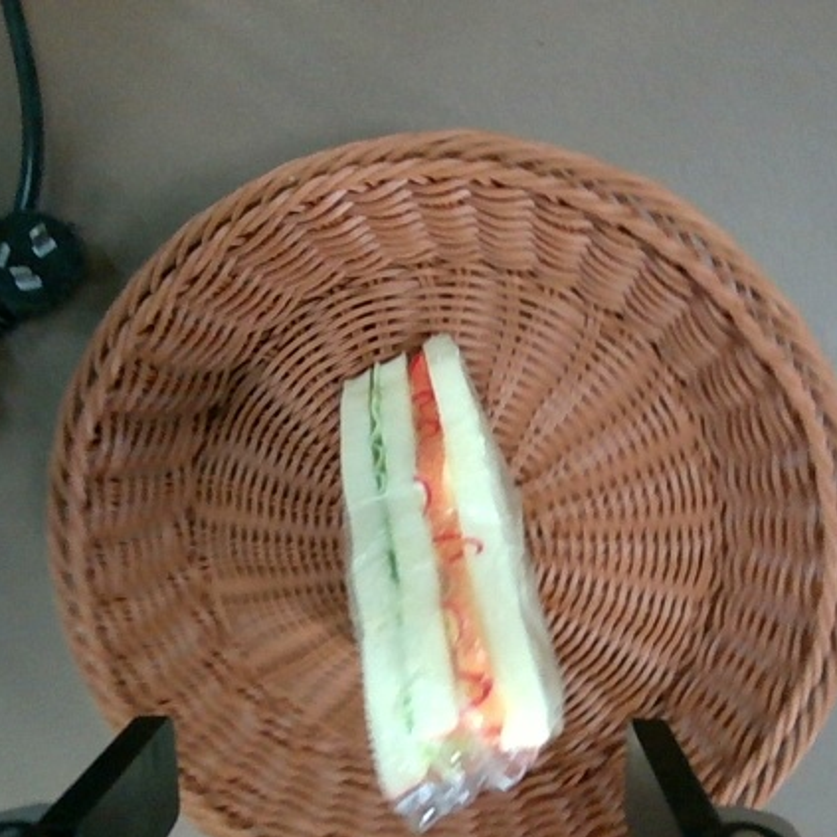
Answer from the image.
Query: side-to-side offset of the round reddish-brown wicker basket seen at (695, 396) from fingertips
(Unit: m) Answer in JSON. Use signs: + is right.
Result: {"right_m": 0.099}
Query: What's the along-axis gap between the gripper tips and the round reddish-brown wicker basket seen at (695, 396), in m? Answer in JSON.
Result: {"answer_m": 0.135}
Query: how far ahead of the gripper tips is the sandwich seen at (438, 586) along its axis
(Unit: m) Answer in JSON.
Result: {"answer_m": 0.063}
